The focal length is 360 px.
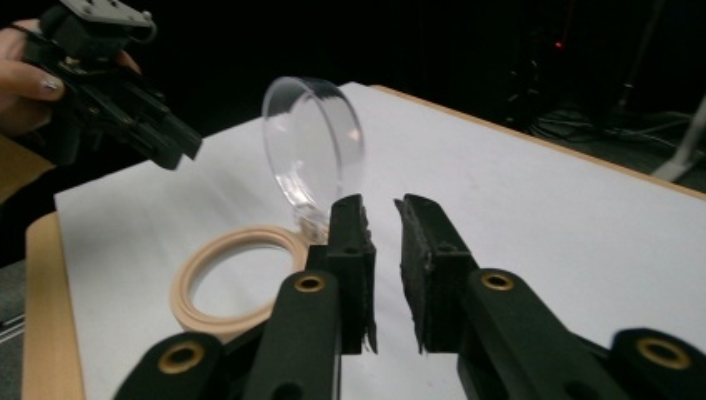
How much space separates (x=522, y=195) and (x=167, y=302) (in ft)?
1.148

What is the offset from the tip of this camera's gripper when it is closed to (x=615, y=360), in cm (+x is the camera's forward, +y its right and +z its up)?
(-5.8, 3.1, -1.8)

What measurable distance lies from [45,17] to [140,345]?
257 millimetres

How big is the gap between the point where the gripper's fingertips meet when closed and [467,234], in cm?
24.4

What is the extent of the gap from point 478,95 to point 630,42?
0.603 m

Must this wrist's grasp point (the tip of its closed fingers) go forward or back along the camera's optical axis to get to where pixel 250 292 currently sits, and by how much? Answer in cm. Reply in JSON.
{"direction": "forward", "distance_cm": 19.5}

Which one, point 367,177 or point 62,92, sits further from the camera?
point 367,177

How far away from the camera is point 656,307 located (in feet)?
0.849

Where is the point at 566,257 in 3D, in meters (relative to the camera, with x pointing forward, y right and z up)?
(0.303, 0.180, -0.049)

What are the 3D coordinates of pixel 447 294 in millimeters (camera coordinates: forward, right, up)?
(74, 19, -19)

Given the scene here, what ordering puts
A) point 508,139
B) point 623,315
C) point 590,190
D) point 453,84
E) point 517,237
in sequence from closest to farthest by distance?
point 623,315 < point 517,237 < point 590,190 < point 508,139 < point 453,84

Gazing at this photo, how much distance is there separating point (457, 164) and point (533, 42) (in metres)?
1.679

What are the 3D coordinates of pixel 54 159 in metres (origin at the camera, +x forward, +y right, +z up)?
(0.336, -0.279, 0.038)

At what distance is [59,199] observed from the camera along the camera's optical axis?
459 millimetres

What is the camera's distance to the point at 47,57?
271 mm

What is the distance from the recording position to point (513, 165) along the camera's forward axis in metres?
0.414

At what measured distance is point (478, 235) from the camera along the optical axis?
0.332 m

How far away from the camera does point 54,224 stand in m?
0.426

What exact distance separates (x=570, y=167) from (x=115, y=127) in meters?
0.447

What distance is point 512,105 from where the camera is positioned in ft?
5.933

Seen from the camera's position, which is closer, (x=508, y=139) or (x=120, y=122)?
(x=120, y=122)

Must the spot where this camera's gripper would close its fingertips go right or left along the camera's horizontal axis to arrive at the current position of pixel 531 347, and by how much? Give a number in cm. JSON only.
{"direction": "right", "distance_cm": 1.7}

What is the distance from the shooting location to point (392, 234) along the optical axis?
344mm

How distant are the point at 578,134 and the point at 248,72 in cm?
153.5

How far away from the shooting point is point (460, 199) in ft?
1.235

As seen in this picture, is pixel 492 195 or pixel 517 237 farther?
pixel 492 195

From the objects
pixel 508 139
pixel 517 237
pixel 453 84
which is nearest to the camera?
pixel 517 237
